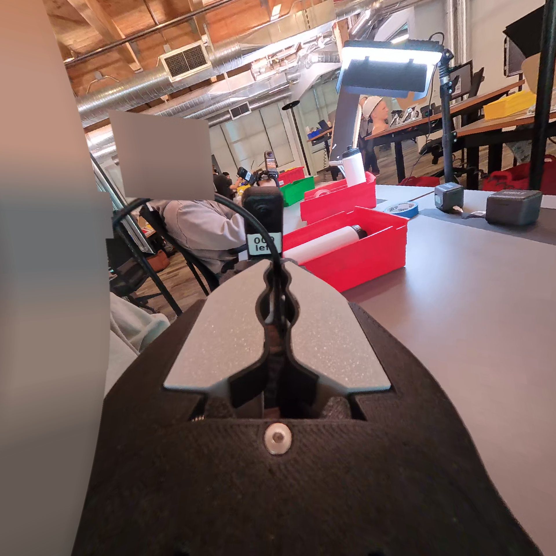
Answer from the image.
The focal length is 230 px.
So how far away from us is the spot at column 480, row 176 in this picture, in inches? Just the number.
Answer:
93.5
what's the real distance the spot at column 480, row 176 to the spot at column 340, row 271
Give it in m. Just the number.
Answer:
2.915
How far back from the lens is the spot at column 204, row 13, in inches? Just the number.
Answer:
131.4
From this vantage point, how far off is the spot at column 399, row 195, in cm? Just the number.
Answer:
89.9
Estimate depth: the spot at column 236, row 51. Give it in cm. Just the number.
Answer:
372.8
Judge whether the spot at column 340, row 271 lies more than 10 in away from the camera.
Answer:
yes
